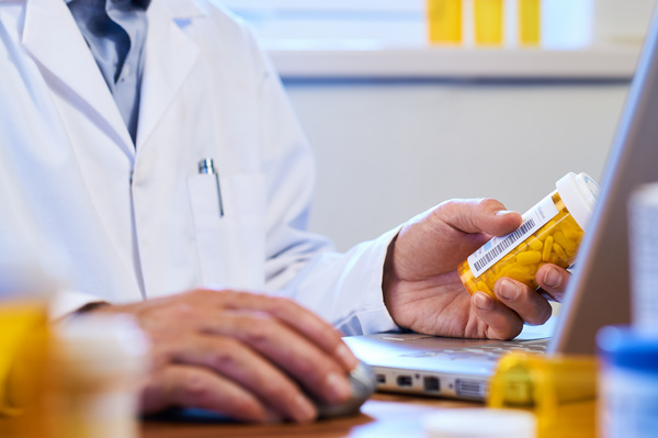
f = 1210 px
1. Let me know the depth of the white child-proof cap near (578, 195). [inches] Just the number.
25.5
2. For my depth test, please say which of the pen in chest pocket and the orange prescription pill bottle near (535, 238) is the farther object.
pen in chest pocket
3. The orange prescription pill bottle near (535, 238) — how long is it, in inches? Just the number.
3.6
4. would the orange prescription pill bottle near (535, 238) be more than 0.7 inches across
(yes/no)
Yes.
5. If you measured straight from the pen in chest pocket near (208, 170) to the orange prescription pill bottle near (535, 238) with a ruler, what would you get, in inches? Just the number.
14.4
